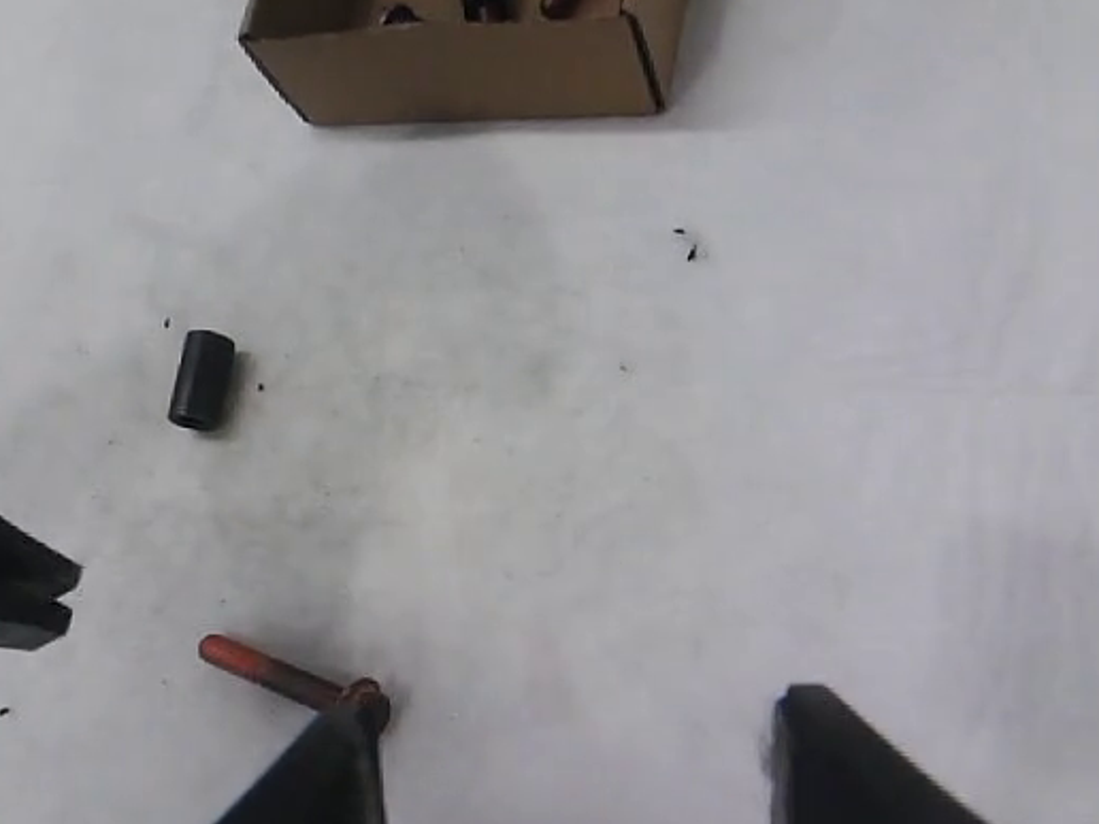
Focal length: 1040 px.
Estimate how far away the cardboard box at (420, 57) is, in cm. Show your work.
Real size ≈ 15.8 cm
Edges: (252, 57), (674, 57)
Apparent size = 674 − 252 = 422 px
Depth = focal length × real size / apparent size = 1040 × 15.8 / 422 = 38.9 cm
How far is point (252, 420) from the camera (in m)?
0.390
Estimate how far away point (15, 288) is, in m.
0.446
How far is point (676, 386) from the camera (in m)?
0.345
